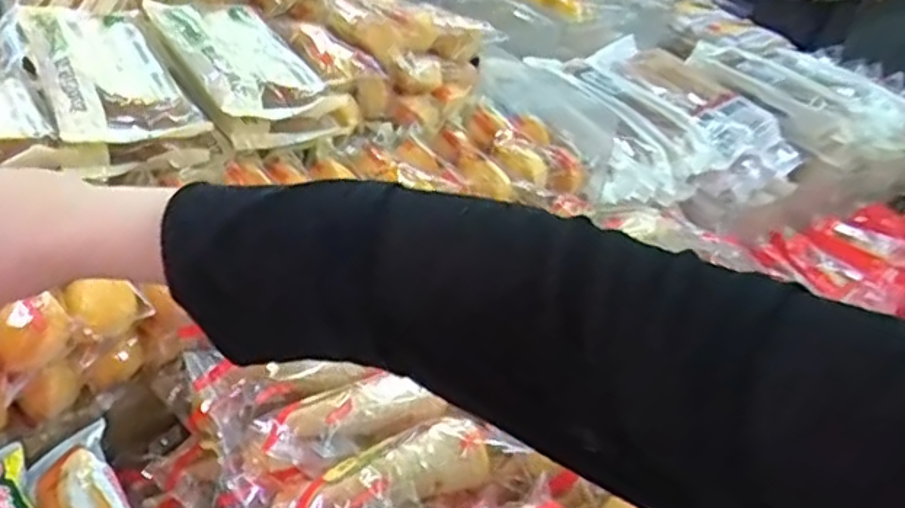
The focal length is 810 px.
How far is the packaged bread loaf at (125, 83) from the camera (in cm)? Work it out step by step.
Edge pixels: (20, 8), (212, 128)
Real span ≈ 17.4 cm
Apparent span = √((212 - 20)² + (128 - 8)²) = 226 px
Distance = focal length × real span / apparent span = 810 × 17.4 / 226 = 62.4 cm
